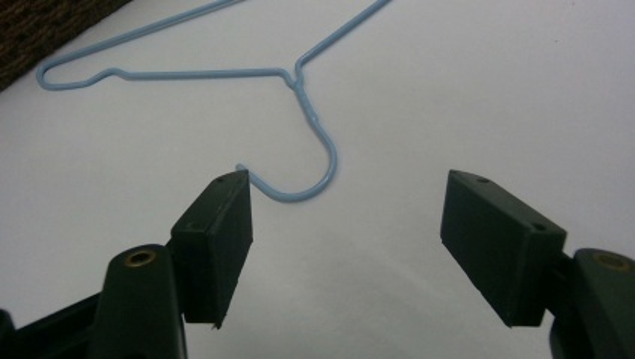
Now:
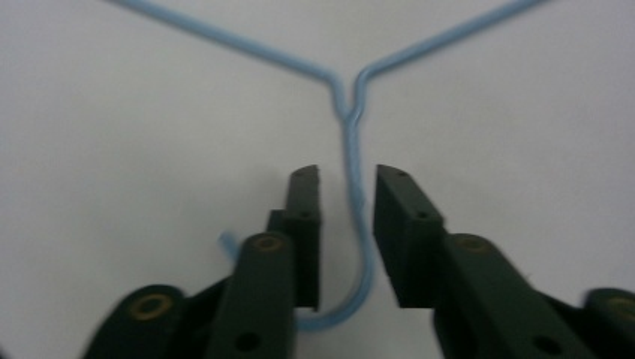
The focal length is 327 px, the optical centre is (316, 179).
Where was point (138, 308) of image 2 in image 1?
on the gripper
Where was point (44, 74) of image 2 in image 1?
[83, 255]
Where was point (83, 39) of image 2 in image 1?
[113, 226]
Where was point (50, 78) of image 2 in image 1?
[87, 258]
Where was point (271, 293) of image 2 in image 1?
on the gripper
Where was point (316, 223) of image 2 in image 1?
on the gripper
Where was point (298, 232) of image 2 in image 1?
on the gripper
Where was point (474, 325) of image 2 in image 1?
on the gripper
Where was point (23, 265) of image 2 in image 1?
out of view
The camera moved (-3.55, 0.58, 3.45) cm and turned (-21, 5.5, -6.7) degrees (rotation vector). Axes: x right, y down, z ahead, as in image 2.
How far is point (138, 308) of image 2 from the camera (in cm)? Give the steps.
Match in image 1: it moves with the camera, so can't triangulate
Estimated depth ~ 5.8 cm
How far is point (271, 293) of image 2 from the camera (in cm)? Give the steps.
Match in image 1: it moves with the camera, so can't triangulate
Estimated depth ~ 5.7 cm
